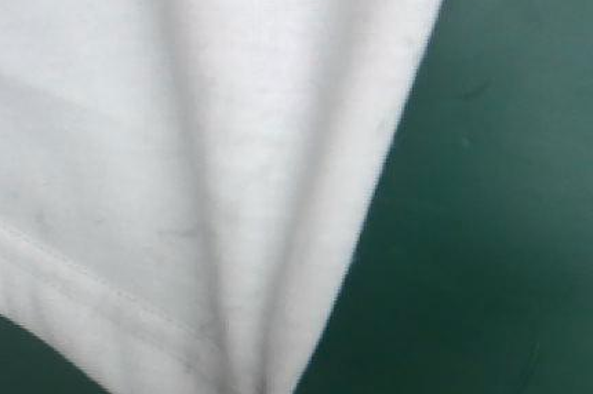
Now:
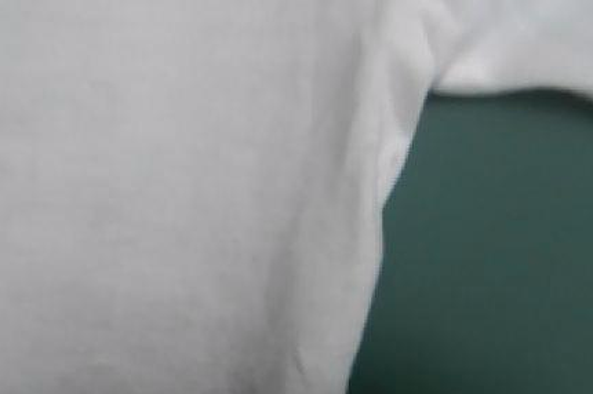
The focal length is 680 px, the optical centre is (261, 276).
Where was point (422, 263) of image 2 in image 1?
out of view
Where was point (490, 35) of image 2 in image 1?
out of view
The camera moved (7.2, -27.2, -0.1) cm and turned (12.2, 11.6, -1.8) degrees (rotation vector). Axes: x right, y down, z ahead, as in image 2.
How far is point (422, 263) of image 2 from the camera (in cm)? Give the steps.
Match in image 1: out of view, so can't triangulate
Estimated depth ≈ 13.8 cm
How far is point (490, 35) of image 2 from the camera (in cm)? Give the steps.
Match in image 1: out of view, so can't triangulate
Estimated depth ≈ 13.7 cm
